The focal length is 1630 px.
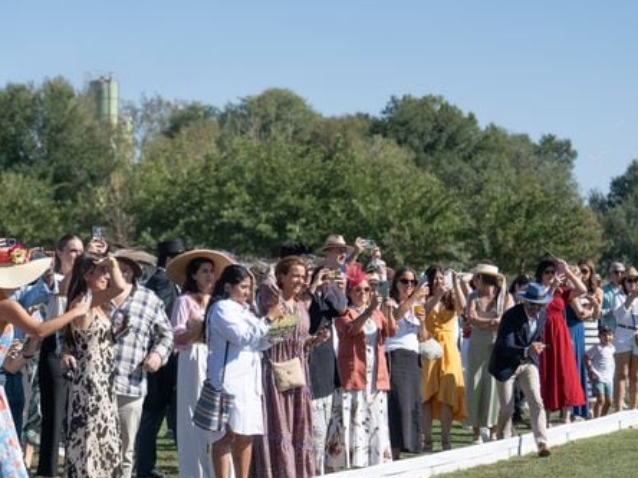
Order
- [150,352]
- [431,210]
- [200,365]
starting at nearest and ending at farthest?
[150,352], [200,365], [431,210]

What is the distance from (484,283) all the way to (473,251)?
5012cm

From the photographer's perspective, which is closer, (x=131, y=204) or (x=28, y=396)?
(x=28, y=396)

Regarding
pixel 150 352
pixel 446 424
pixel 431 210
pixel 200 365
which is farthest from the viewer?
pixel 431 210

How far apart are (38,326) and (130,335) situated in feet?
5.72

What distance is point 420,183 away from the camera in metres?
63.6

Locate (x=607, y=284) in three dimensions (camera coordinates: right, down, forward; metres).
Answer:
(4.39, 0.71, 25.28)

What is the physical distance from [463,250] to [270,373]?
173 ft

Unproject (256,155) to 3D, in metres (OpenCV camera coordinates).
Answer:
(-2.41, -3.21, 62.92)

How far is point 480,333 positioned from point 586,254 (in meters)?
56.1

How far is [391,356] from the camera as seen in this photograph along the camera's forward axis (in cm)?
1680

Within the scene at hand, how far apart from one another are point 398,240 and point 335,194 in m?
2.93

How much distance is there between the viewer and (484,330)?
17.9 metres

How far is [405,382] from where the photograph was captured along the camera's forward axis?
1692 centimetres

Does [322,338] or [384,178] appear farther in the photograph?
[384,178]

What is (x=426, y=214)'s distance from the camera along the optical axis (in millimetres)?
61210

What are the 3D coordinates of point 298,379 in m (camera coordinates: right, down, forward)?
(-0.17, 1.19, 13.73)

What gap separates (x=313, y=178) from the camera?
6075cm

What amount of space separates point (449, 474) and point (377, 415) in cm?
123

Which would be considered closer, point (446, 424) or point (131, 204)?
point (446, 424)

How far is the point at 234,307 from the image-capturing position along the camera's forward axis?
41.9 ft

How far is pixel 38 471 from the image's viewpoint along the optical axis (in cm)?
1262

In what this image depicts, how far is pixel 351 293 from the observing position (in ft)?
49.5
